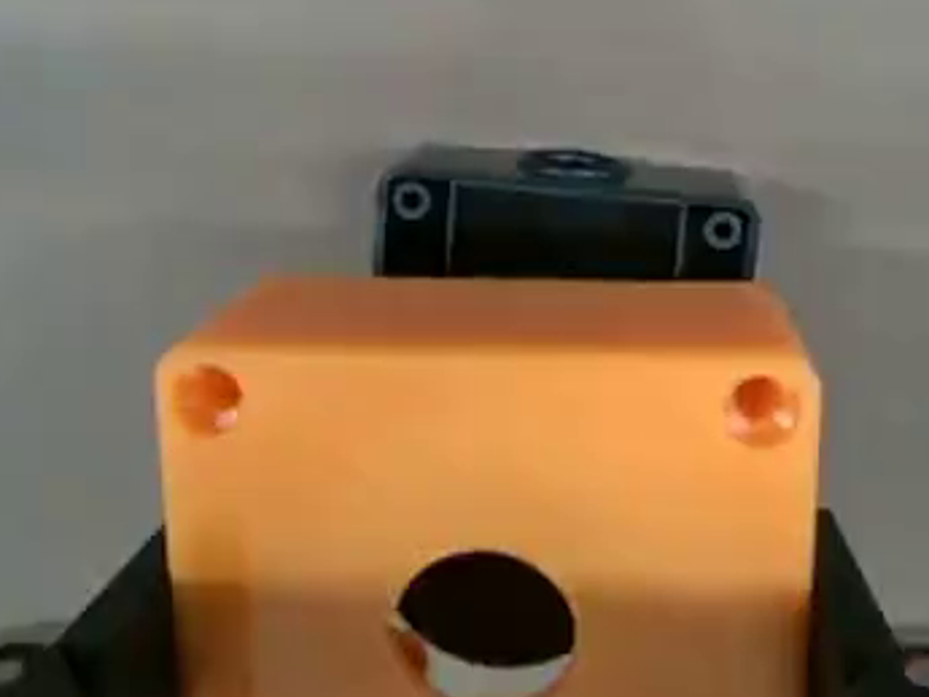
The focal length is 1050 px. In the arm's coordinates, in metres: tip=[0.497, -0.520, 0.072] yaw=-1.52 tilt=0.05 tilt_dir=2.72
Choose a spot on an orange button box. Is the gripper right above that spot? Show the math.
Orange button box: at (486, 547)
Spot straight below the gripper: (509, 533)
Offset right in the picture ≈ 0.001 m
Offset up in the picture ≈ 0.017 m
Picture right, in the arm's axes = (cos(yaw), sin(yaw)) = (cos(-1.52), sin(-1.52)) = (0.051, -0.999)
Picture up, in the arm's axes = (-sin(yaw), cos(yaw)) = (0.999, 0.051)
Move = offset right * picture right + offset up * picture up = 0.001 * (0.051, -0.999) + 0.017 * (0.999, 0.051) = (0.017, 0.000) m
Target = tip + move = (0.497, -0.520) + (0.017, 0.000) = (0.514, -0.520) m
Length of the move = sqrt(0.017^2 + 0.000^2) = 0.017 m
Lined up (within 0.02 m)? 0.017 < 0.02, so yes
